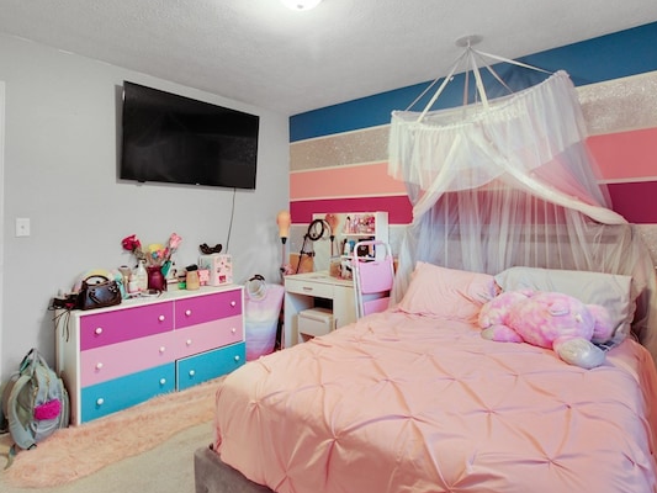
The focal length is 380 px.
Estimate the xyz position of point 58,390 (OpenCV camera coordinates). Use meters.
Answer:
(-1.67, 0.89, 2.37)

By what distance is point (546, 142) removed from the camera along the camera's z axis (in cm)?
210

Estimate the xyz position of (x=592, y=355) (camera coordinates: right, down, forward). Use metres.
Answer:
(1.16, 0.48, 1.64)

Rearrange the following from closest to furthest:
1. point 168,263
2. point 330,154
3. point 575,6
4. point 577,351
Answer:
point 577,351, point 575,6, point 168,263, point 330,154

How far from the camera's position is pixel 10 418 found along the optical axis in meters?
2.22

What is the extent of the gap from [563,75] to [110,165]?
313 cm

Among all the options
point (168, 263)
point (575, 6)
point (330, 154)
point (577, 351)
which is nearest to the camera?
point (577, 351)

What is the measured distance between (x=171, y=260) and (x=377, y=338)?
206 centimetres

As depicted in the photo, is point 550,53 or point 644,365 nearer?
point 644,365

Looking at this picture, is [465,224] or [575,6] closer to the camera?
[575,6]

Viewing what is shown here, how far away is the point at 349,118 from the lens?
374 centimetres

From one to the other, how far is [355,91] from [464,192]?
56.6 inches

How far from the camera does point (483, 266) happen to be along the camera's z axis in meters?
2.74

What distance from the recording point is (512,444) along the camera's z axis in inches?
42.0

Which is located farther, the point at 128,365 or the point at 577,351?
the point at 128,365

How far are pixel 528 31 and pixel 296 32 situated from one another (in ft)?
4.81

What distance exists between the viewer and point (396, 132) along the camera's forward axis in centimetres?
261

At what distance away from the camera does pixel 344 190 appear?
3803 millimetres

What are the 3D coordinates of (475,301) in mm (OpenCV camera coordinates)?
(974, 365, 2490)

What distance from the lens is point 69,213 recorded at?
108 inches

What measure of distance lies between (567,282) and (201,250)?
9.51ft

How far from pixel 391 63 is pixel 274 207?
6.37 ft

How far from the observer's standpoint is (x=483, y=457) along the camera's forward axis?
3.37 ft
